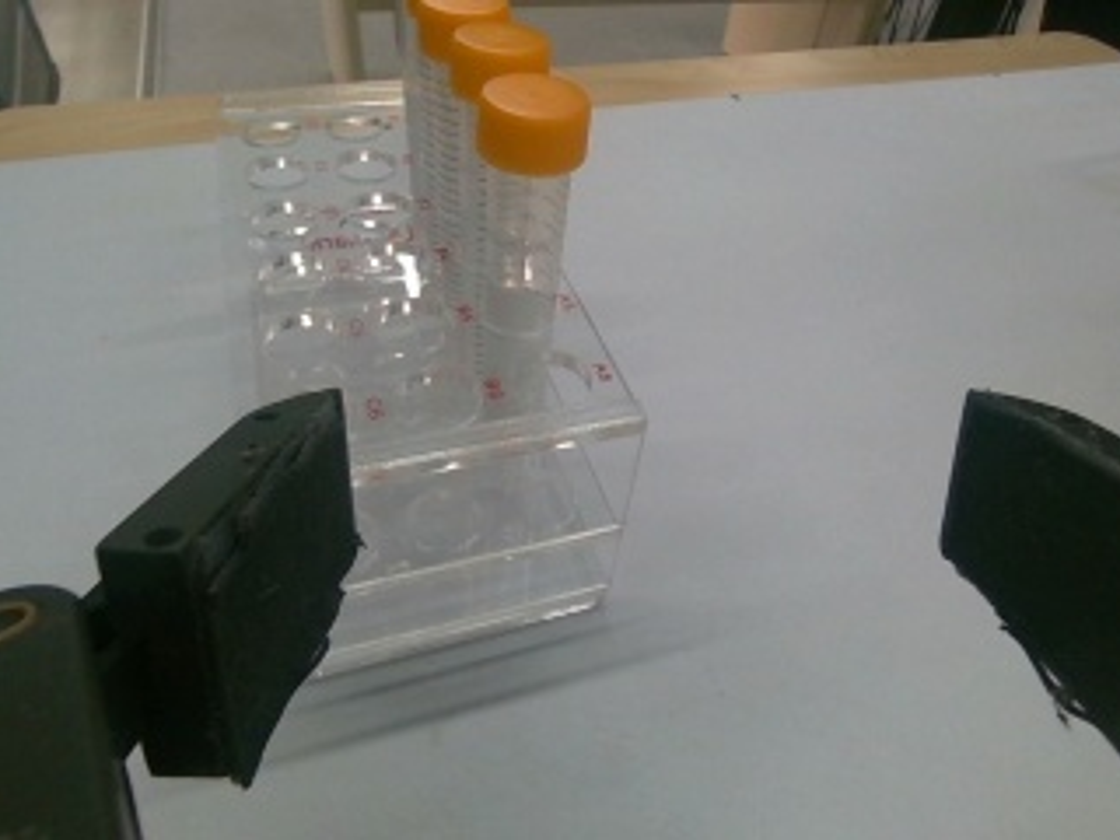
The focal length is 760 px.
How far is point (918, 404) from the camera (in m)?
0.27
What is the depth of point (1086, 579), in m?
0.08
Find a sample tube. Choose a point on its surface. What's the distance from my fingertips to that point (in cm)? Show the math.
Where the fingertips would meet: pixel (637, 433), depth ≈ 11.2 cm
Sample tube: pixel (530, 103), depth ≈ 13.9 cm
Forward = object depth - fingertip depth = 13.9 - 11.2 = 2.7 cm
Right of the fingertips ≈ -1.7 cm
Down from the fingertips ≈ -6.0 cm
Total distance = sqrt(forward^2 + right^2 + down^2) = sqrt(2.7^2 + (-1.7)^2 + (-6.0)^2) = 6.8 cm
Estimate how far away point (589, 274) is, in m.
0.30
